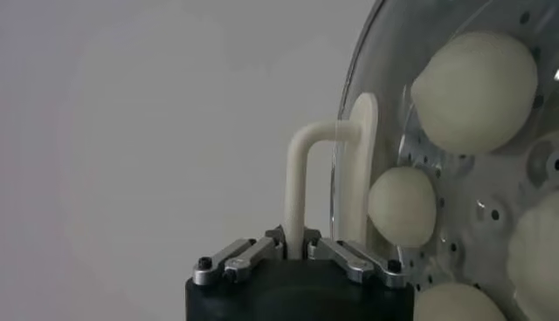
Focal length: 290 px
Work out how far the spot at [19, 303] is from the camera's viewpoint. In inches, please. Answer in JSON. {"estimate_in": 21.6}
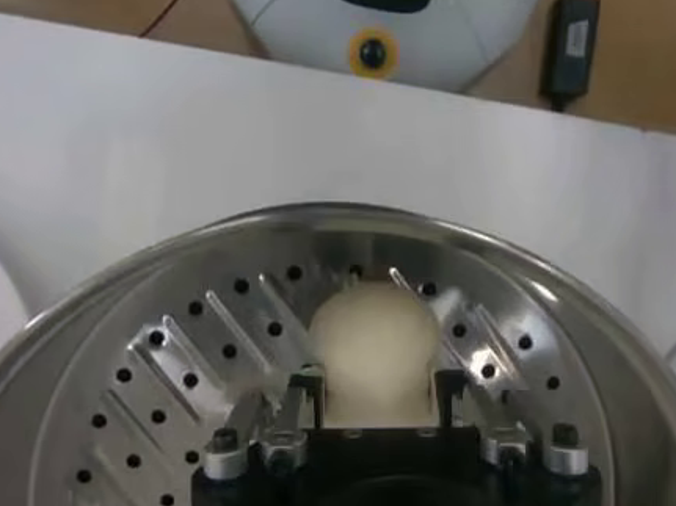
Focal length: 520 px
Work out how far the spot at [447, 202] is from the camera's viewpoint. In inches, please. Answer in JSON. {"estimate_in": 15.3}
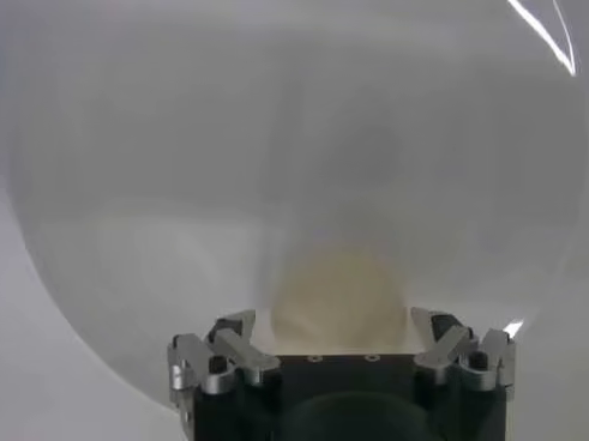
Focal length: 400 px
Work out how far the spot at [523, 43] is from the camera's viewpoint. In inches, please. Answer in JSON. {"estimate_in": 8.7}
